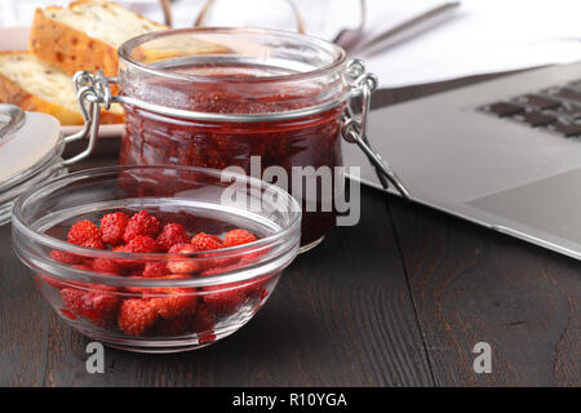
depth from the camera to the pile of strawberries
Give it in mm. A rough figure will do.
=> 448 mm
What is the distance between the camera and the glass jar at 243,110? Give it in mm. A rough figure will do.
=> 512 mm
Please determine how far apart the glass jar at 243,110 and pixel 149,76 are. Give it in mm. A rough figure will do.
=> 42 mm
